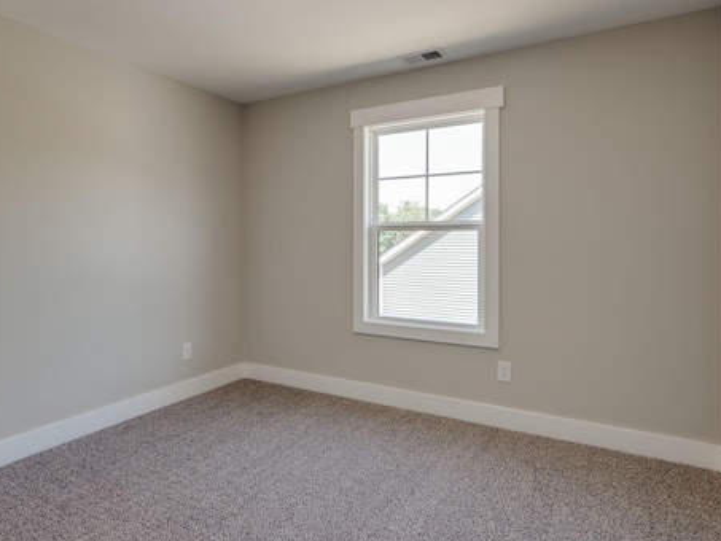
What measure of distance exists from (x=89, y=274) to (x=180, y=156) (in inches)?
43.6

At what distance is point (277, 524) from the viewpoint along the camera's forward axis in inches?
79.3

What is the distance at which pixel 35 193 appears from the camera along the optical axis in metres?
2.56

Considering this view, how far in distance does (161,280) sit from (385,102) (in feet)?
6.74

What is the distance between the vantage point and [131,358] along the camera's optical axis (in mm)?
3157

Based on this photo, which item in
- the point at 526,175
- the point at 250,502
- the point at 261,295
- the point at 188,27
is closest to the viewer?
the point at 250,502

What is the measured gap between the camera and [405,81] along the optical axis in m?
3.39

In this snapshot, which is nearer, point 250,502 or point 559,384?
point 250,502

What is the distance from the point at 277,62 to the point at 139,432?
2.53 metres

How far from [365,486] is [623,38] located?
2735mm

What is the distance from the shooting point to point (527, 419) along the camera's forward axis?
3076mm

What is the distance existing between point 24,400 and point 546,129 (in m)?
3.38

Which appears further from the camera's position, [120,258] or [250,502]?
[120,258]

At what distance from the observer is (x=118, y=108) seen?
9.83 feet

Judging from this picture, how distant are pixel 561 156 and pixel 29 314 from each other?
10.4 feet

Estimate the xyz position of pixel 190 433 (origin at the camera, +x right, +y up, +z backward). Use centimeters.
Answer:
(-106, -101, -291)

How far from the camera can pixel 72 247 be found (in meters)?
2.77

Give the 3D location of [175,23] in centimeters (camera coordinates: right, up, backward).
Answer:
(-100, 134, -251)

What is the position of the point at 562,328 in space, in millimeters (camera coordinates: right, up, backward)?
(1180, -341, -2975)

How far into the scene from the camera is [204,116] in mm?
3663

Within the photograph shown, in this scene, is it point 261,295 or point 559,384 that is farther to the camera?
point 261,295

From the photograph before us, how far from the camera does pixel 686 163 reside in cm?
264

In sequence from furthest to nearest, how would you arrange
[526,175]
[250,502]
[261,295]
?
[261,295], [526,175], [250,502]
